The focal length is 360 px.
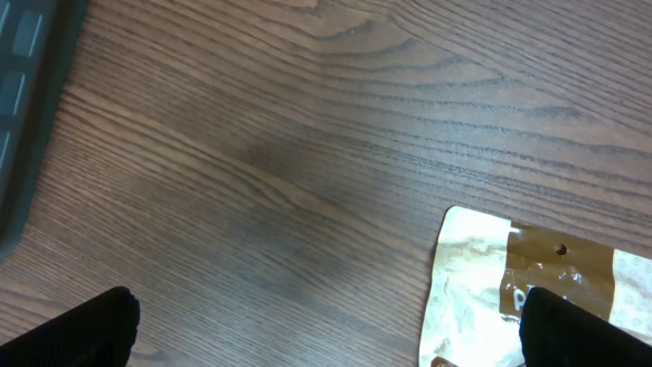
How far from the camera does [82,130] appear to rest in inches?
10.43

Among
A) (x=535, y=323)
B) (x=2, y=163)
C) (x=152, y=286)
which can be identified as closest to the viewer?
(x=535, y=323)

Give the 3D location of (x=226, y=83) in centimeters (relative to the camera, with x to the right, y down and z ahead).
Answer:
(-7.0, -7.0, 25.3)

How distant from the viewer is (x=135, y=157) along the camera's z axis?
264 millimetres

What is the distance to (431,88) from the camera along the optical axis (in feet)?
0.798

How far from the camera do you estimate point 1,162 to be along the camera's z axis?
227mm

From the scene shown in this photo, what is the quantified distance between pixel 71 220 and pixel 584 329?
0.318m

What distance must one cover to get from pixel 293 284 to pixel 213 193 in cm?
8.8

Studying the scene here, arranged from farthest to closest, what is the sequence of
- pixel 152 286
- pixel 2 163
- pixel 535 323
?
pixel 152 286
pixel 2 163
pixel 535 323

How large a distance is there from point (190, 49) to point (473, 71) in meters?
0.194

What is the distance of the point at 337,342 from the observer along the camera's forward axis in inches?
10.48

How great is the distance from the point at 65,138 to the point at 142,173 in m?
0.065

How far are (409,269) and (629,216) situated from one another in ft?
0.489

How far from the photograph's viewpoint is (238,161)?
0.847ft

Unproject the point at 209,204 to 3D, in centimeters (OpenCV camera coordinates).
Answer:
(-8.5, 1.5, 26.3)

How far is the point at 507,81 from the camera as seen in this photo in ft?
0.784

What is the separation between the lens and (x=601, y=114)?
0.236m

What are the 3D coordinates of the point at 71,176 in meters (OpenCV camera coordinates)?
(-0.192, -0.005, 0.269)

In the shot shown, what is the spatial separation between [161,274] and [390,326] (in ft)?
0.571

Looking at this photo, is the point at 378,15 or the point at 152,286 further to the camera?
the point at 152,286

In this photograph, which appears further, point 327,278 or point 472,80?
point 327,278

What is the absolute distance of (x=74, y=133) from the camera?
0.266 meters
